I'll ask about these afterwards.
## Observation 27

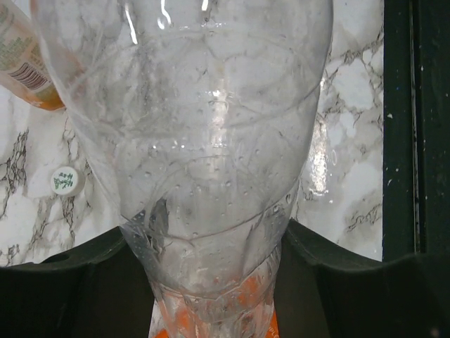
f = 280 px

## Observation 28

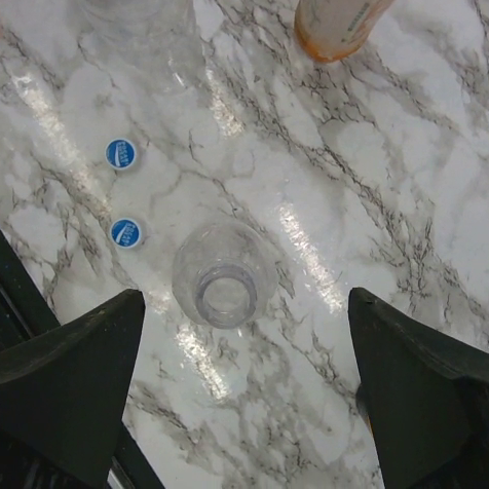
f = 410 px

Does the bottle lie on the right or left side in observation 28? right
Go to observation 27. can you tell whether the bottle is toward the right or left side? left
